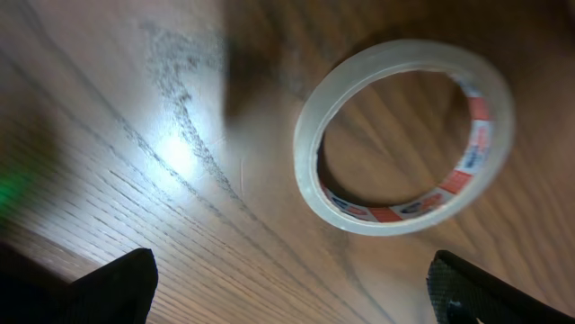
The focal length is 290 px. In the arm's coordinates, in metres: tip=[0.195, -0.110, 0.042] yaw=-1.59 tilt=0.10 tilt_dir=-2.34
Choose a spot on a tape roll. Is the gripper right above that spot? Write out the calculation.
Tape roll: at (398, 57)
Where the gripper would land: (279, 175)
Gap right in the picture ~ 0.044 m
Gap up in the picture ~ 0.057 m
Picture right, in the arm's axes = (cos(yaw), sin(yaw)) = (cos(-1.59), sin(-1.59)) = (-0.019, -1.000)
Picture up, in the arm's axes = (-sin(yaw), cos(yaw)) = (1.000, -0.019)
Move = gap right * picture right + gap up * picture up = 0.044 * (-0.019, -1.000) + 0.057 * (1.000, -0.019) = (0.056, -0.045) m
New position = tip + move = (0.195, -0.110) + (0.056, -0.045) = (0.251, -0.155) m
Length of the move = sqrt(0.056**2 + (-0.045)**2) = 0.072 m
Lined up (within 0.02 m)? 0.072 >= 0.02, so no
